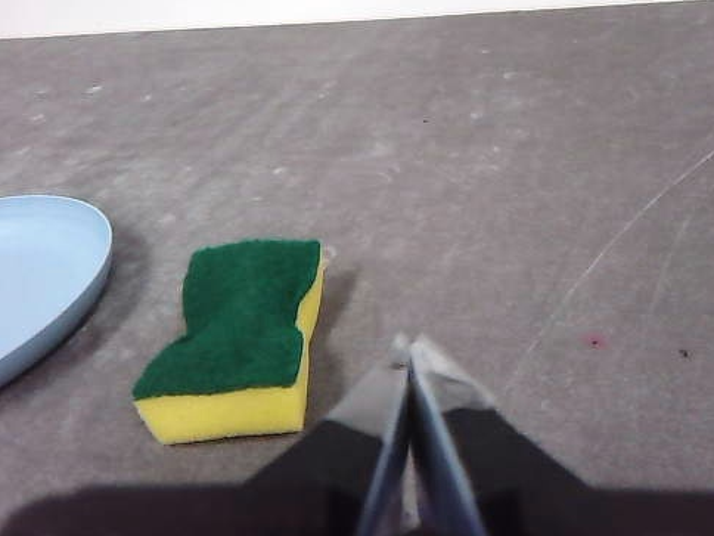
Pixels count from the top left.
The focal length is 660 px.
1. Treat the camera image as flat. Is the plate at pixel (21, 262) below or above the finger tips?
above
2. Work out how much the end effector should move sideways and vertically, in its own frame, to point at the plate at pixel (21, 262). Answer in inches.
left by 9.4, down by 3.7
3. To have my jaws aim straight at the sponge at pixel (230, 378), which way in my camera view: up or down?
down
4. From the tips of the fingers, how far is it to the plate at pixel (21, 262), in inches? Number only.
14.5
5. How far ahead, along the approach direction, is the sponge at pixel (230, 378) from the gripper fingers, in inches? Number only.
4.3
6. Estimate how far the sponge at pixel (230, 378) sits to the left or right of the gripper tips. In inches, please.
left by 2.8
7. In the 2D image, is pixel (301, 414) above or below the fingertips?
below
